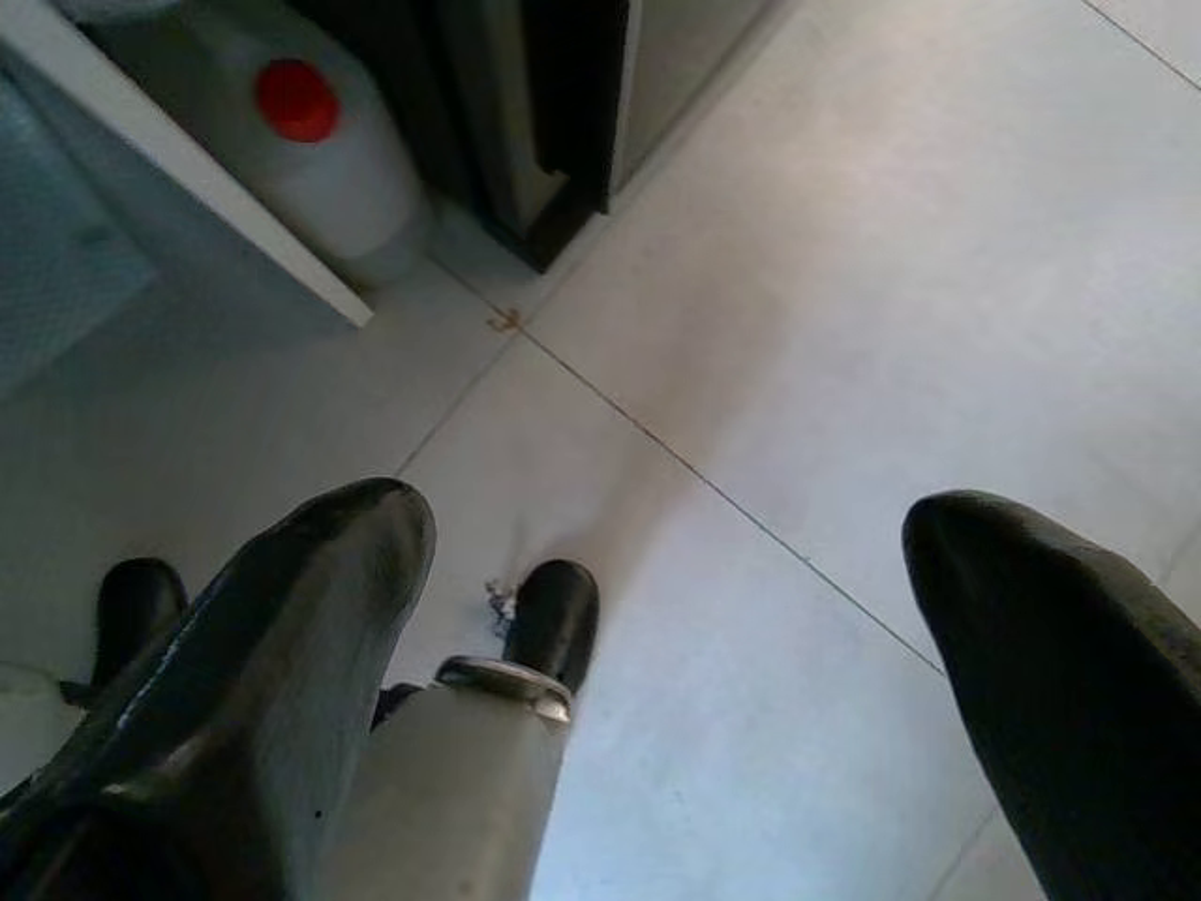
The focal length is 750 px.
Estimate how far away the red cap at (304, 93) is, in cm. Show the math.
Physical size ≈ 4.2 cm
Edge pixels: (270, 124), (324, 77)
Apparent size = √((324 - 270)² + (124 - 77)²) = 72 px
Depth = focal length · physical size / apparent size = 750 · 4.2 / 72 = 43.8 cm
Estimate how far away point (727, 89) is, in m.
0.69
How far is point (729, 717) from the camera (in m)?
0.65
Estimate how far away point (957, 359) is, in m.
0.67
